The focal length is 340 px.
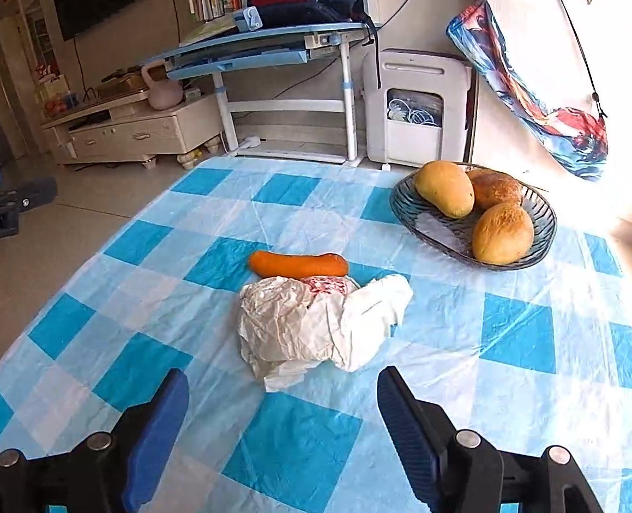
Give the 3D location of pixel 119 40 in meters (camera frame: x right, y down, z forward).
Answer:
(-1.174, -1.416, 1.518)

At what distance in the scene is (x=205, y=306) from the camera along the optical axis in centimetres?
22.8

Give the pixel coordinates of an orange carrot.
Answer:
(298,264)

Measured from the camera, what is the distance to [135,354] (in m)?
0.20

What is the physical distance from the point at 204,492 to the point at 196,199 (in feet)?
0.95

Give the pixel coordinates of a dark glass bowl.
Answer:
(537, 243)

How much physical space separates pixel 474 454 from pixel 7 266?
1823mm

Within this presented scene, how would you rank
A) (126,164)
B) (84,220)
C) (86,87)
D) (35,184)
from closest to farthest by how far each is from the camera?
(35,184), (84,220), (126,164), (86,87)

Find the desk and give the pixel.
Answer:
[131,273]

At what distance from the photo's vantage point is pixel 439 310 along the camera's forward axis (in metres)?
0.21

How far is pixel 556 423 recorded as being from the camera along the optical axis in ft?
0.45

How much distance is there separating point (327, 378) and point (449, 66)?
1.07 m

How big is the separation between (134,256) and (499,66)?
1.04 metres

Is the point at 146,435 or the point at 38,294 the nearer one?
the point at 146,435

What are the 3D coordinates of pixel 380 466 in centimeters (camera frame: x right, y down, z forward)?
(3.4, 10.0, 13.8)

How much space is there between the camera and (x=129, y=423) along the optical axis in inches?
2.84

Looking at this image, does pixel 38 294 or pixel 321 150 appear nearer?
pixel 38 294

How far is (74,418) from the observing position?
0.16 m

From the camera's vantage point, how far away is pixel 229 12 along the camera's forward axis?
3.696 feet

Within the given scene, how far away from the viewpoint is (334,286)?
0.19 metres

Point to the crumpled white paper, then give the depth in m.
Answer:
[316,325], 0.169 m
